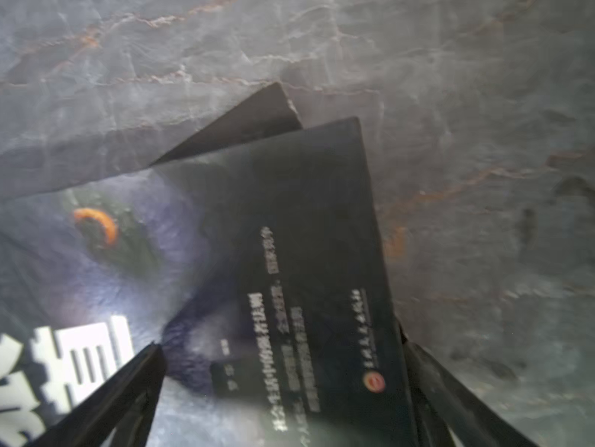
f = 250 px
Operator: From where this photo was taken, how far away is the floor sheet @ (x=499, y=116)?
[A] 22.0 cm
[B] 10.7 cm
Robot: [B]
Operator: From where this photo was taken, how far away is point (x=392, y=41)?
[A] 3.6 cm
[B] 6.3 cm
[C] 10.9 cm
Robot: [C]
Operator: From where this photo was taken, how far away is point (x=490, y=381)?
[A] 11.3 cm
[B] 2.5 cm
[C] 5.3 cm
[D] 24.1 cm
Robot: [A]
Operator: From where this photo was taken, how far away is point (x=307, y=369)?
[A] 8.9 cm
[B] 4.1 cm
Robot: [A]
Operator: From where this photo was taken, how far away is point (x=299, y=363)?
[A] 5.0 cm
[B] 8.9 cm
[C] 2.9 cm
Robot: [B]
